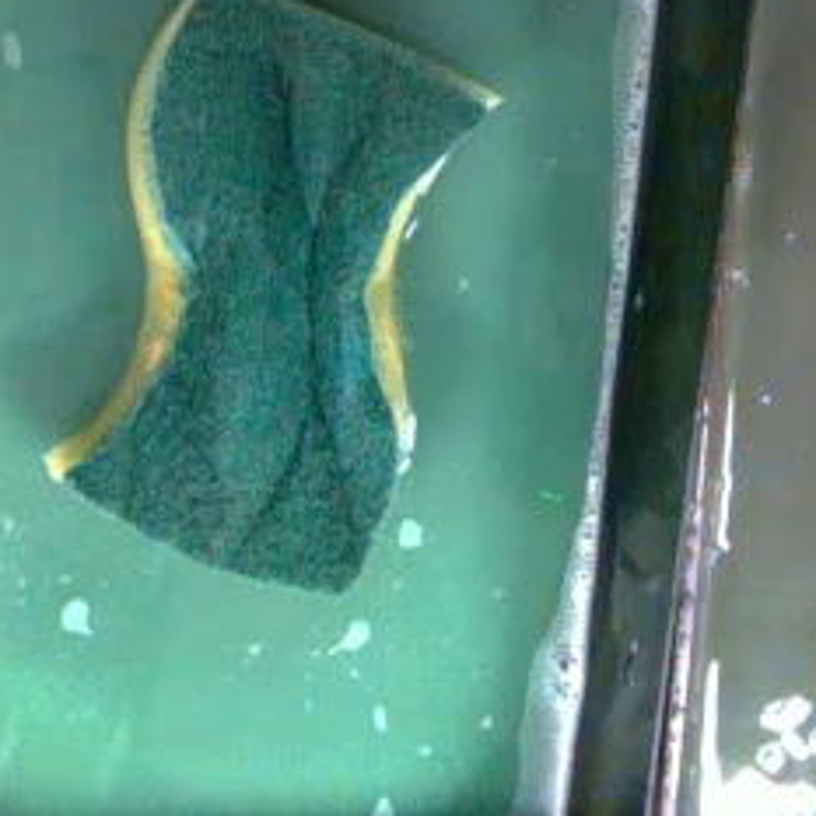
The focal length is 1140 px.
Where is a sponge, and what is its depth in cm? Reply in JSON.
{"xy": [271, 288], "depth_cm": 23.7}
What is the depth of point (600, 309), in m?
0.27
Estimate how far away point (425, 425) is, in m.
0.27
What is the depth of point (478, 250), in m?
0.26
